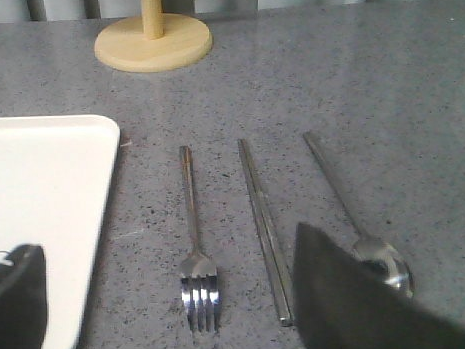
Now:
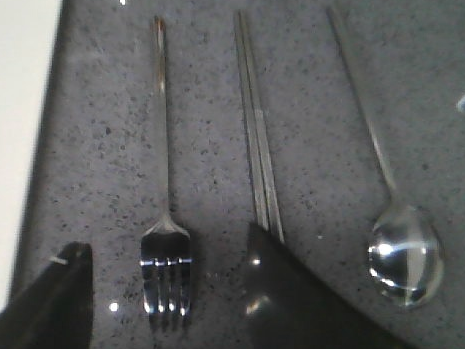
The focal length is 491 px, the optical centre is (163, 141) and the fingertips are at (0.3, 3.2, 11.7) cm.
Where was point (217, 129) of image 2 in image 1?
[231, 207]
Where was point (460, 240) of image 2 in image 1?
[423, 265]
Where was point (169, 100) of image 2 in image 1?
[195, 192]
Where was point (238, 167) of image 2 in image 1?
[248, 228]
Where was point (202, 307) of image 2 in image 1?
[228, 315]
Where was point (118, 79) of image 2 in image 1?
[158, 182]
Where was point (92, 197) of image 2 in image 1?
[142, 251]
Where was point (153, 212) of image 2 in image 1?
[187, 256]
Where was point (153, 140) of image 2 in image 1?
[185, 215]
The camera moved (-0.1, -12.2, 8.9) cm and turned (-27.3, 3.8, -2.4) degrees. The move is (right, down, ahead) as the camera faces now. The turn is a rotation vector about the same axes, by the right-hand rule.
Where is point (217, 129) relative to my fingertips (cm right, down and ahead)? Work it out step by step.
Same point in image 1: (231, 207)
Lens distortion: small
With the camera's turn undone = (231, 207) rotated by (27.3, -3.8, 2.4) degrees = (202, -32)
Disparity in y = -32 − 129 = -161 px
Pixels from centre = -32 − 141 = -173 px
Depth = (focal length × move down − pixels from centre × move ahead) ÷ disparity = (491 × (-12.2) − (-173) × 8.9) ÷ (-161) = (-5990.2 − (-1539.7)) ÷ (-161) = -4450.5 ÷ (-161) = 27.6 cm
Right of the camera = (x − centre x) × depth ÷ focal length = (217 − 163) × 27.6 ÷ 491 = 3.0 cm
Down from the camera = (y − centre y) × depth ÷ focal length = (129 − 141) × 27.6 ÷ 491 = -0.7 cm
Offset = (right, down, depth) − fingertips = (3.0, -0.7, 27.6) − (0.3, 3.2, 11.7) = (2.7, -3.9, 15.9) cm
Between the fingers? no
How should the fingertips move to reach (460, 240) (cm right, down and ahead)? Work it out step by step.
Same point in image 1: (423, 265)
Lens distortion: small
With the camera's turn undone = (423, 265) rotated by (27.3, -3.8, 2.4) degrees = (380, 36)
Disparity in y = 36 − 240 = -204 px
Pixels from centre = 36 − 141 = -105 px
Depth = (focal length × move down − pixels from centre × move ahead) ÷ disparity = (491 × (-12.2) − (-105) × 8.9) ÷ (-204) = (-5990.2 − (-934.5)) ÷ (-204) = -5055.7 ÷ (-204) = 24.8 cm
Right of the camera ≈ 14.8 cm
Down from the camera ≈ 4.9 cm
Offset = (right, down, depth) − fingertips = (14.8, 4.9, 24.8) − (0.3, 3.2, 11.7) = (14.5, 1.7, 13.1) cm
Between the fingers? no
